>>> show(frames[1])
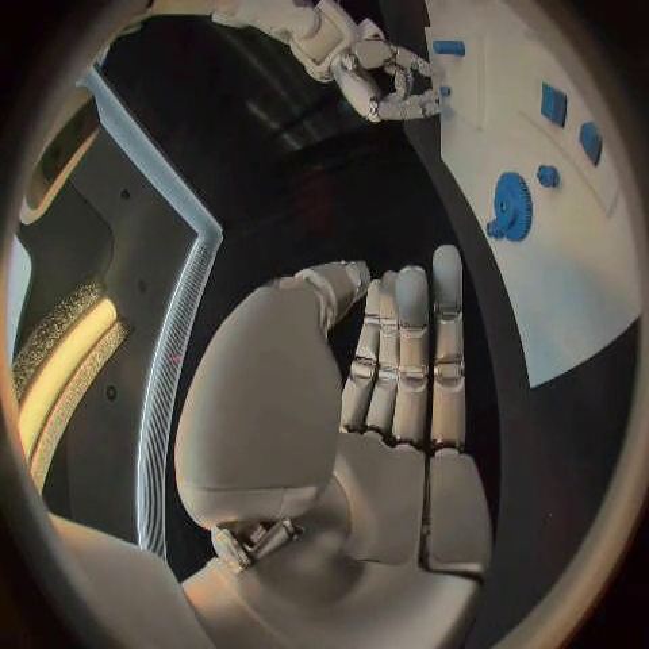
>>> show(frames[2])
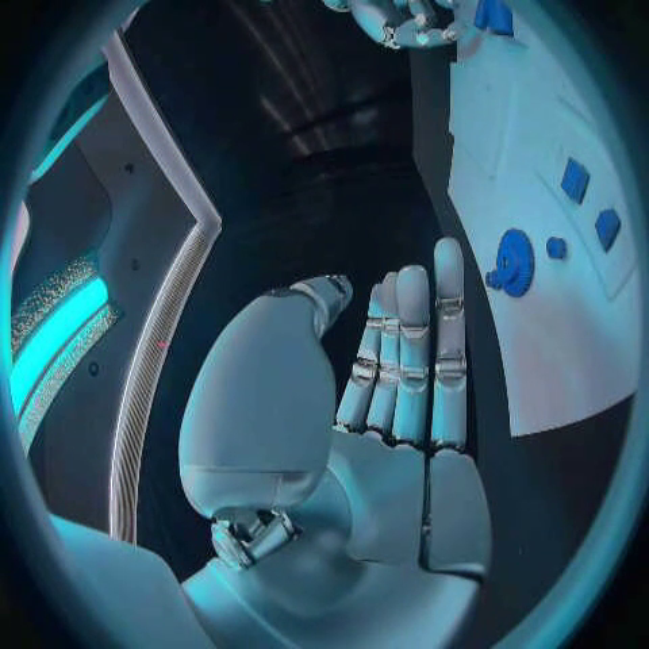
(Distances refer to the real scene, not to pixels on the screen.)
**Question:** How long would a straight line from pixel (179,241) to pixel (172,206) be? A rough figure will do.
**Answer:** Around 0.3 meters.

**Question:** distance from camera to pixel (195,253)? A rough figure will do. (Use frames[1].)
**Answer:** Around 1.4 meters.

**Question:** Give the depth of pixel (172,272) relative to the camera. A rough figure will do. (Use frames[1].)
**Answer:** Around 1.3 meters.

